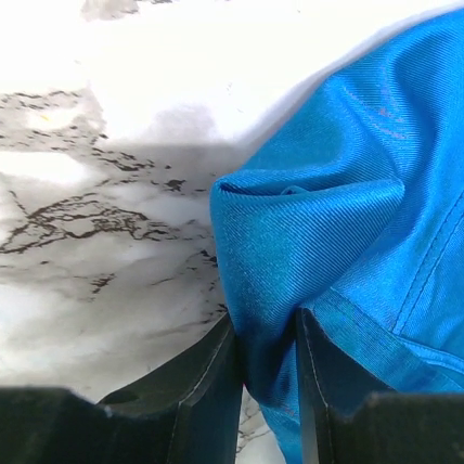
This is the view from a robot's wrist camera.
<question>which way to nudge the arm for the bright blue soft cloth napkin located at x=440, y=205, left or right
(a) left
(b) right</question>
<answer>b</answer>
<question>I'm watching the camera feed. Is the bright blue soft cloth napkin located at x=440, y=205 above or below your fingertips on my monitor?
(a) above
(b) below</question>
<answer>a</answer>
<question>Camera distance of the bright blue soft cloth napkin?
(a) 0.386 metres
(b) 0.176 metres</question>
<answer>b</answer>
